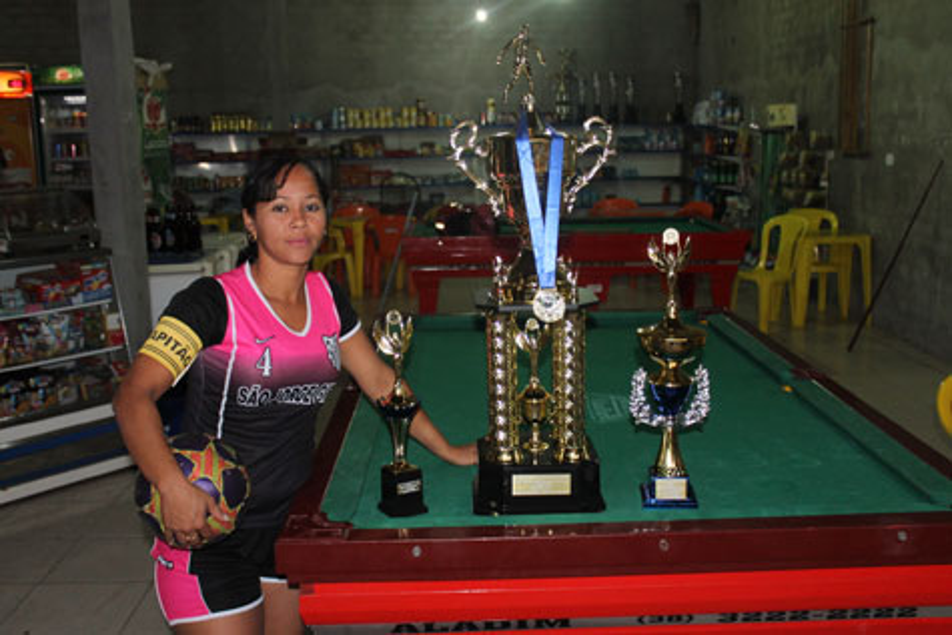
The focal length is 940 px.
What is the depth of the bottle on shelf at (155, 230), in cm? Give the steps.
Endpoints: (153, 206), (155, 253)
Actual size: about 27.0 cm
Size in the image = sqrt((155 - 153)^2 + (253 - 206)^2) = 47 px
Depth = focal length * actual size / size in the image = 940 * 27.0 / 47 = 540.0 cm
